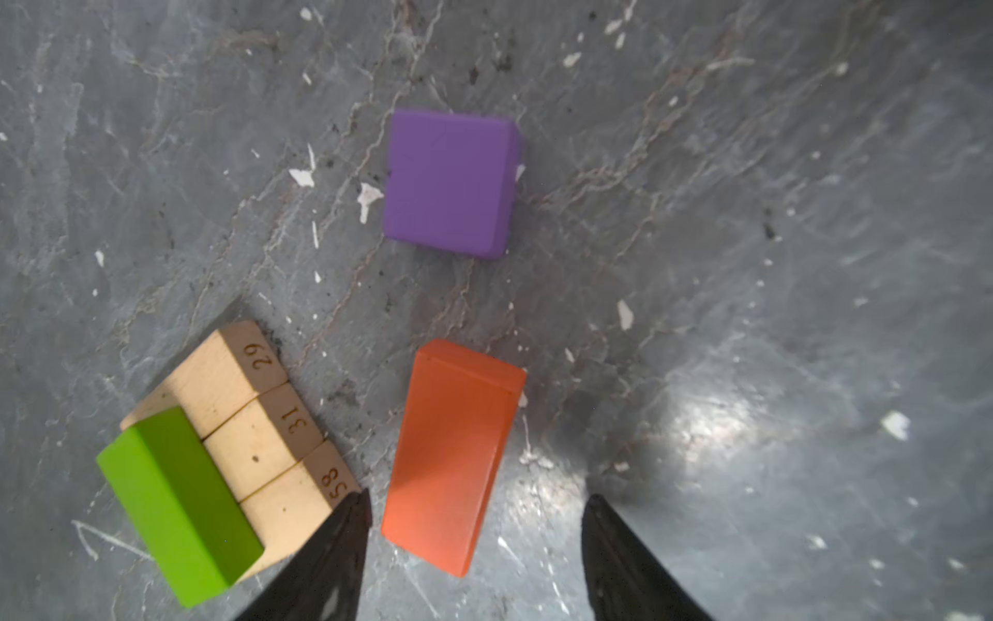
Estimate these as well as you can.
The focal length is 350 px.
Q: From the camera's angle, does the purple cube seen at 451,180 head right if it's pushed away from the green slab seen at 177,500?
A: Yes.
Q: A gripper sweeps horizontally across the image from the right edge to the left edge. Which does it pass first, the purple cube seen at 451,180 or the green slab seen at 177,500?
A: The purple cube.
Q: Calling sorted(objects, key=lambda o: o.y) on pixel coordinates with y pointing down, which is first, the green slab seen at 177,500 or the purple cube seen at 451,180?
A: The purple cube.
